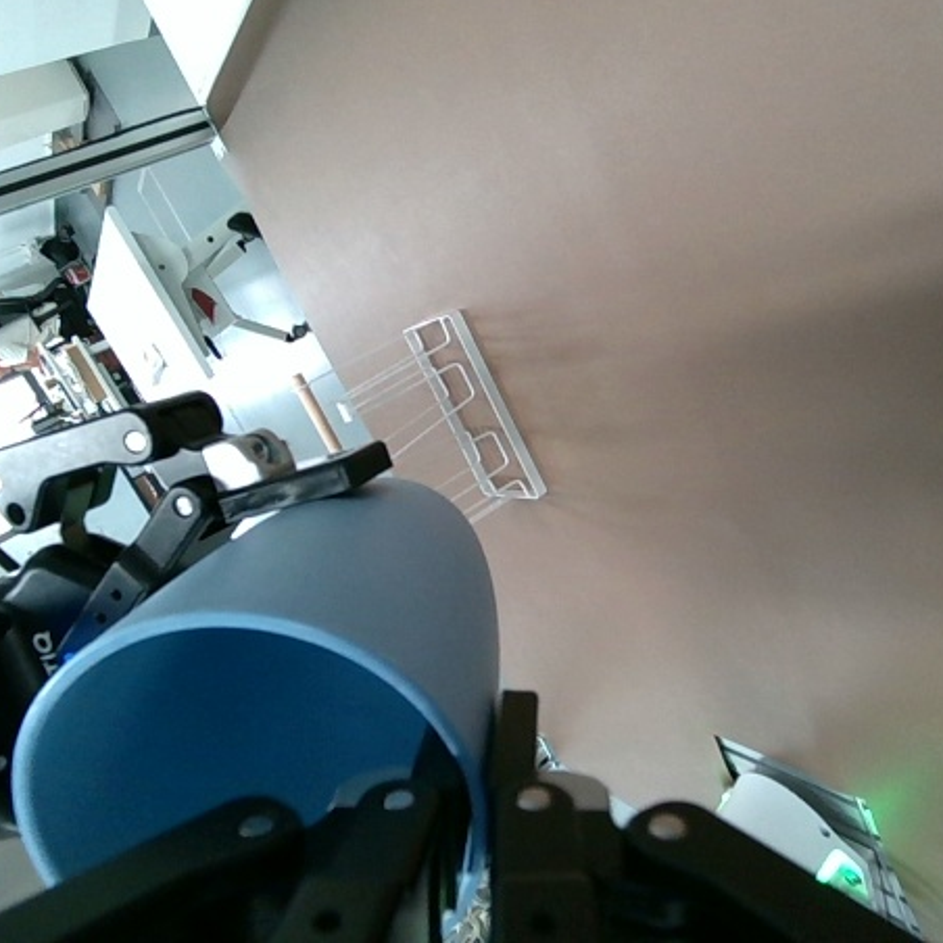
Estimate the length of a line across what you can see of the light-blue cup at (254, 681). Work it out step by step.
Physical size ≈ 7.2 cm
Edge pixels: (58, 672), (495, 694)
Size in the image = sqrt((495 - 58)^2 + (694 - 672)^2) = 438 px
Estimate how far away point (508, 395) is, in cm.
86.0
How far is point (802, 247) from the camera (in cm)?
48.0
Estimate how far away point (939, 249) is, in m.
0.415
